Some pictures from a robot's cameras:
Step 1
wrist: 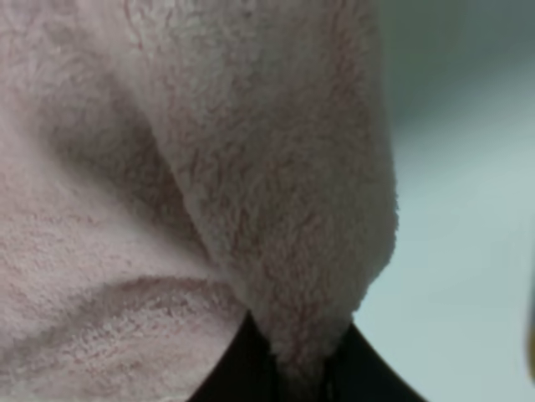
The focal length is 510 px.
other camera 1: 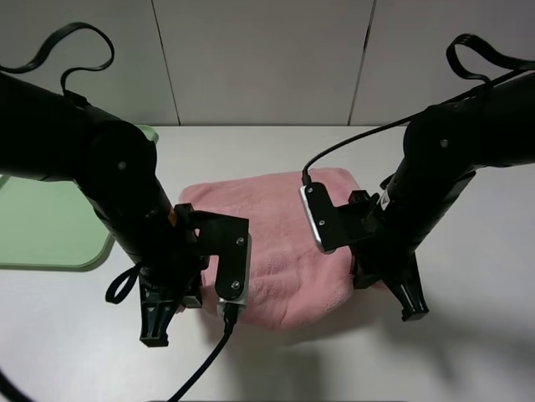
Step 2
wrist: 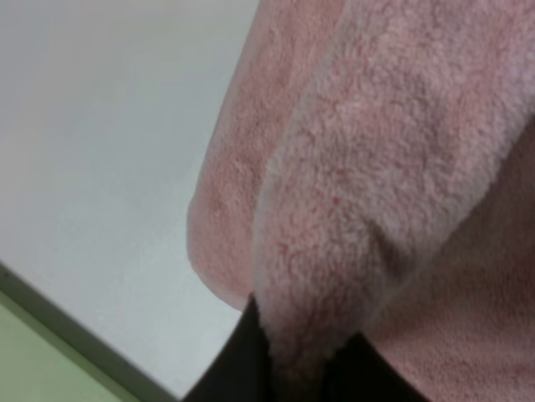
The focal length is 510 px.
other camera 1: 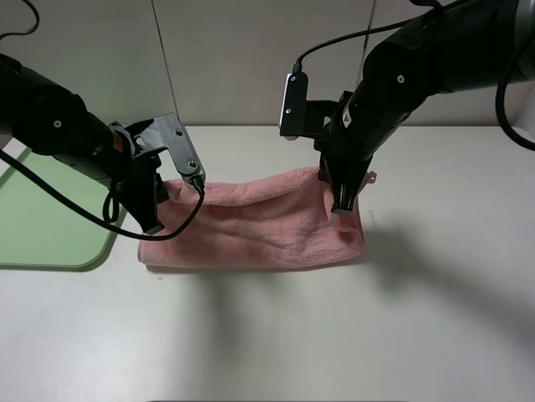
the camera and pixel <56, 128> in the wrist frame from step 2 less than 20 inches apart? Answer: yes
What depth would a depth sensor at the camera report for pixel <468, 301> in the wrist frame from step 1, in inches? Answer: 7.3 inches.
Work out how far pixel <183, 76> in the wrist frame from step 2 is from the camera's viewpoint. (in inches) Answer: It's 8.3 inches away.
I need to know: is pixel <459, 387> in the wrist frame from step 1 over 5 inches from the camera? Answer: yes
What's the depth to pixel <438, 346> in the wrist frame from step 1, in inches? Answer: About 7.5 inches from the camera.
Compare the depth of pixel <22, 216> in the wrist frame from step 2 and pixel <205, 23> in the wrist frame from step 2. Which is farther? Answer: Looks like pixel <22, 216> in the wrist frame from step 2.
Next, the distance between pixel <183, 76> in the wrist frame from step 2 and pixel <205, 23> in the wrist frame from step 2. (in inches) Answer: It comes to 0.9 inches.
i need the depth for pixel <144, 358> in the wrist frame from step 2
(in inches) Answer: 9.0 inches or so.
